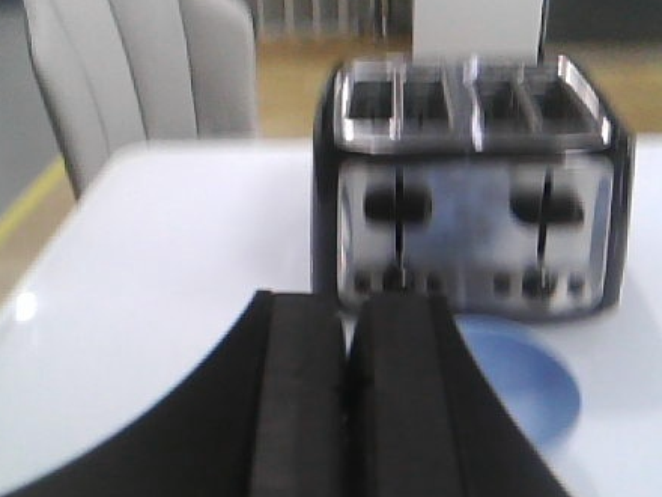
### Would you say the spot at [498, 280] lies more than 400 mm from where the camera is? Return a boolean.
True

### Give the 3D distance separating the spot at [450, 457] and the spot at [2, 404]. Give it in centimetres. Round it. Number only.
59

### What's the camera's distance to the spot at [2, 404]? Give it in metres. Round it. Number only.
0.60

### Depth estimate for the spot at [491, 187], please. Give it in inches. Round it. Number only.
22

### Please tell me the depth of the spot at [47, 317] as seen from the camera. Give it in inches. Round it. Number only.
27

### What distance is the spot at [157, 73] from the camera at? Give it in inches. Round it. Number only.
64

